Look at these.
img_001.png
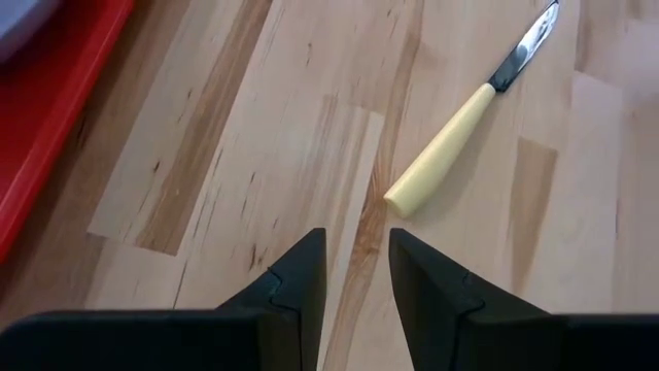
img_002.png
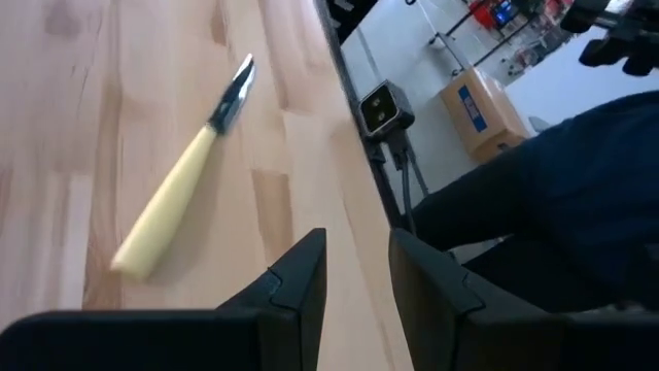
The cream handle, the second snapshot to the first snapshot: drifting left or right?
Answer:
right
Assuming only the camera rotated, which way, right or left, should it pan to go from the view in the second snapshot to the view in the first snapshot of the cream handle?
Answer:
left
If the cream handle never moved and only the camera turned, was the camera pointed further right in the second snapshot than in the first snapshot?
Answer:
yes
